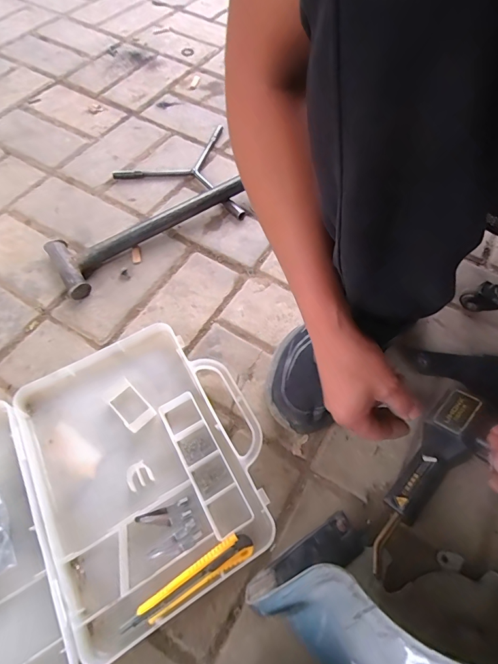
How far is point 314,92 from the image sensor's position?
0.620 ft

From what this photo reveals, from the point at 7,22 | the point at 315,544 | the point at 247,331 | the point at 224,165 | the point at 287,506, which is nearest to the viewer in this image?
the point at 315,544

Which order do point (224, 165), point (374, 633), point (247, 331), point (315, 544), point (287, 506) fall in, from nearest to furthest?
1. point (374, 633)
2. point (315, 544)
3. point (287, 506)
4. point (247, 331)
5. point (224, 165)

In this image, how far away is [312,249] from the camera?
1.023 feet

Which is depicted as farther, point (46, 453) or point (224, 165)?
point (224, 165)

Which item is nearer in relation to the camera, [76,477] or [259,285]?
[76,477]

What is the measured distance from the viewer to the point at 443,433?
16.09 inches

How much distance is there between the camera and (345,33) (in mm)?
142

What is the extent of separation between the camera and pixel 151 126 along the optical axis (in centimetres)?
72.5

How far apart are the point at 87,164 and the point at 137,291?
0.292 metres

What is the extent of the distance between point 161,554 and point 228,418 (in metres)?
0.147

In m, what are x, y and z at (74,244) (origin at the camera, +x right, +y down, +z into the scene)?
(-0.263, -0.136, 0.598)

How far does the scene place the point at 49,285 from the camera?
56.2cm

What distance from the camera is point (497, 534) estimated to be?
40.3cm

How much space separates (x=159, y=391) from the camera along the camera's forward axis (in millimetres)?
490

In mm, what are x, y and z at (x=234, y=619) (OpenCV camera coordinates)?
(-11, 271, 390)

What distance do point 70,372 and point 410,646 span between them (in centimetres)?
42.5

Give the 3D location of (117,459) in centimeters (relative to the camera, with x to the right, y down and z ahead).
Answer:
(-14.5, 14.0, 45.6)

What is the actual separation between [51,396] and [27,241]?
0.256 metres

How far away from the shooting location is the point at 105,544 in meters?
0.414

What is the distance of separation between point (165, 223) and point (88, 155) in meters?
0.245

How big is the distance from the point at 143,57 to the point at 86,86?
6.34 inches

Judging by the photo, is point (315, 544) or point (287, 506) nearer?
point (315, 544)
